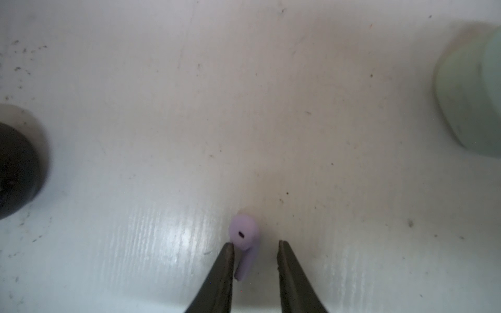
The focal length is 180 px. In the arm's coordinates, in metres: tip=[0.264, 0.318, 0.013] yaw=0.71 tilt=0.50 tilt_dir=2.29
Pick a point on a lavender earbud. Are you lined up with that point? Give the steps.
Lavender earbud: at (244, 228)
Where the gripper would land: (254, 249)
Offset right in the image ≈ -0.006 m
Offset up in the image ≈ 0.011 m
Image right, in the arm's axes = (cos(yaw), sin(yaw)) = (cos(0.71), sin(0.71)) = (0.758, 0.652)
Image up, in the arm's axes = (-sin(yaw), cos(yaw)) = (-0.652, 0.758)
Move = offset right × image right + offset up × image up = -0.006 × (0.758, 0.652) + 0.011 × (-0.652, 0.758) = (-0.012, 0.004) m
Goal = tip + move = (0.264, 0.318) + (-0.012, 0.004) = (0.252, 0.322) m
Distance to move = √((-0.012)² + 0.004²) = 0.013 m
Lined up (within 0.02 m)? 0.013 < 0.02, so yes
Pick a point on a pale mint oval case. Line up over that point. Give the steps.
Pale mint oval case: at (465, 67)
Where the gripper would land: (254, 249)
Offset right in the image ≈ 0.095 m
Offset up in the image ≈ 0.086 m
Image right, in the arm's axes = (cos(yaw), sin(yaw)) = (cos(0.71), sin(0.71)) = (0.758, 0.652)
Image up, in the arm's axes = (-sin(yaw), cos(yaw)) = (-0.652, 0.758)
Move = offset right × image right + offset up × image up = 0.095 × (0.758, 0.652) + 0.086 × (-0.652, 0.758) = (0.016, 0.127) m
Goal = tip + move = (0.264, 0.318) + (0.016, 0.127) = (0.280, 0.445) m
Distance to move = √(0.016² + 0.127²) = 0.128 m
Lined up to begin with (within 0.02 m)? 0.128 ≥ 0.02, so no
